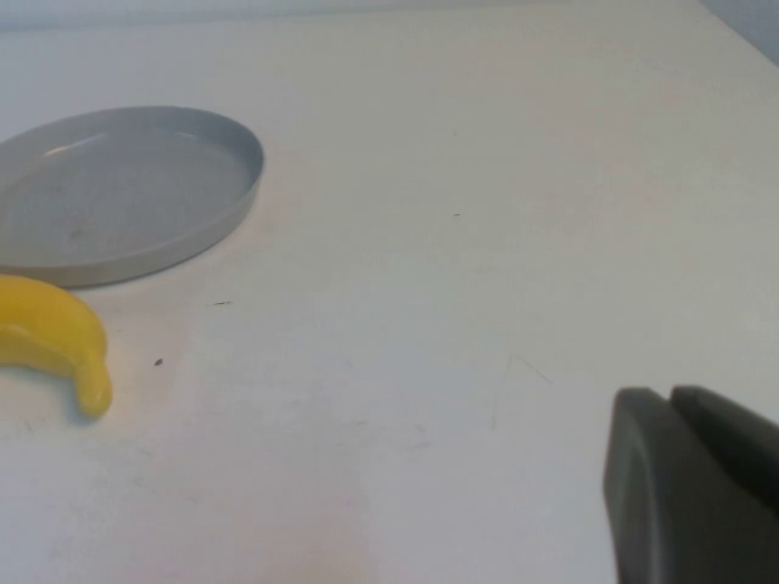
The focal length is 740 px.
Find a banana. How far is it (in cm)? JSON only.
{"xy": [52, 333], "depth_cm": 32.8}
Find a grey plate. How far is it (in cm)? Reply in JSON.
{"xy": [115, 195], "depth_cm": 46.6}
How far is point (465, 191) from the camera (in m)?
0.47
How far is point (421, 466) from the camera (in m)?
0.30
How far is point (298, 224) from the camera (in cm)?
44.5
